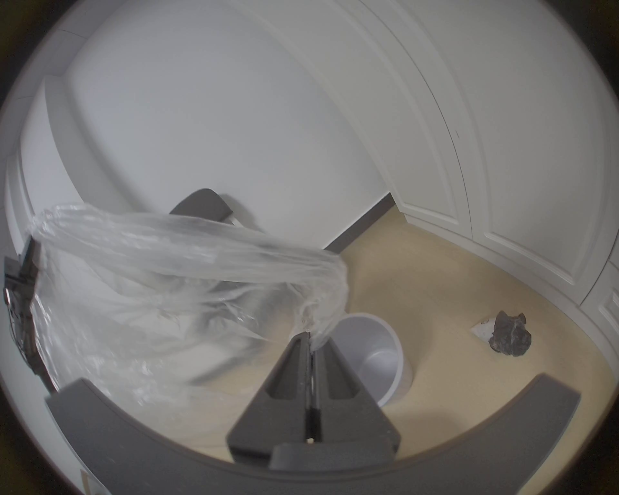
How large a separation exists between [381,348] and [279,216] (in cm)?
74.4

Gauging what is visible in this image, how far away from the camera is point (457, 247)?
518 millimetres

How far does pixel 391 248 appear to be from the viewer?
30.21 inches

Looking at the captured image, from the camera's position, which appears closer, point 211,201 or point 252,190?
point 211,201

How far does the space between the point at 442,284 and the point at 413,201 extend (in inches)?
13.36

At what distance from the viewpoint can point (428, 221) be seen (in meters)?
0.592

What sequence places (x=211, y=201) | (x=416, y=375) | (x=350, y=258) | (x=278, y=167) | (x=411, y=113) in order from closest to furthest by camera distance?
(x=411, y=113), (x=416, y=375), (x=211, y=201), (x=278, y=167), (x=350, y=258)

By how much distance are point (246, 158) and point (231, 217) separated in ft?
0.975

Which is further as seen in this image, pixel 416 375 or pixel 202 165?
pixel 202 165

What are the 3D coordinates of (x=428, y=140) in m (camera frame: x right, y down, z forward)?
(0.308, -0.278, 0.327)

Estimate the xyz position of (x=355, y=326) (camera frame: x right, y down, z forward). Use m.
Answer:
(0.119, 0.199, 0.395)

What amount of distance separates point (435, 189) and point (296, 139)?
25.44 inches

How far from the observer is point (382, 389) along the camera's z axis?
377 mm

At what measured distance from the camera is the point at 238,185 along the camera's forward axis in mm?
756

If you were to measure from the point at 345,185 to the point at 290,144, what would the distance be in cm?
36.4

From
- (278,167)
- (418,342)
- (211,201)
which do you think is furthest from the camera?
(278,167)

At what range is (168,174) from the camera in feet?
2.105

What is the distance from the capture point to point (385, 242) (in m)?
0.818

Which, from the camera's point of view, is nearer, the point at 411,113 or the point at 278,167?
the point at 411,113

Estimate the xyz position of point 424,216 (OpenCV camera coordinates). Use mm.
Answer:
(470, -132, 591)

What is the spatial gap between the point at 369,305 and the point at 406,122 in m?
0.641

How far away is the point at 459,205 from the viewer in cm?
38.0

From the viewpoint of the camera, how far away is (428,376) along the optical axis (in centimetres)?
32.5
